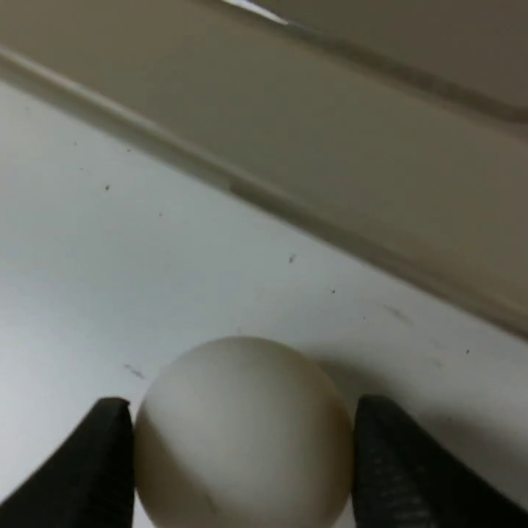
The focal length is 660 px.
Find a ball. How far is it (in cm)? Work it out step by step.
Location: (243, 430)
Edges: (136, 432), (350, 432)
Span in the image = 350 − 136 = 214 px
Actual span ≈ 3.6 cm
Distance from the camera = focal length × actual span ÷ span in the image = 660 × 3.6 ÷ 214 = 11.1 cm
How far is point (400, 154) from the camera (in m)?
0.15
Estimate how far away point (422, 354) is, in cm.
14.4
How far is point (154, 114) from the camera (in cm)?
16.4
